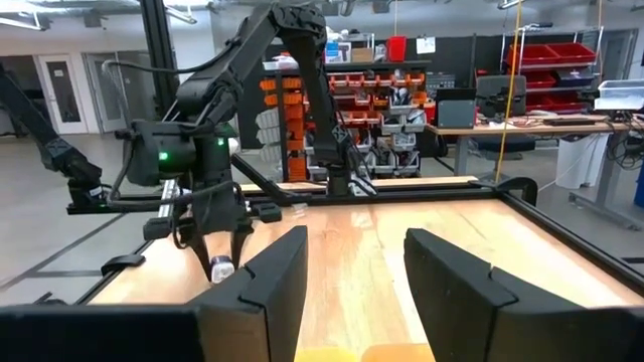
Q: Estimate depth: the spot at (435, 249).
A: 0.3 ft
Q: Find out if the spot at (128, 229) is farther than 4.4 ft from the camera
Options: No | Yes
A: Yes
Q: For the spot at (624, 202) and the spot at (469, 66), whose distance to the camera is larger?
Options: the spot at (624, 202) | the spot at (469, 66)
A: the spot at (469, 66)
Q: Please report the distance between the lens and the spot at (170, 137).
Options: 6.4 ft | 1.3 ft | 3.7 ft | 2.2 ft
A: 1.3 ft
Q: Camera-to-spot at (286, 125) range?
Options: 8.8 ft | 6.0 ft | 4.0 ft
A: 8.8 ft
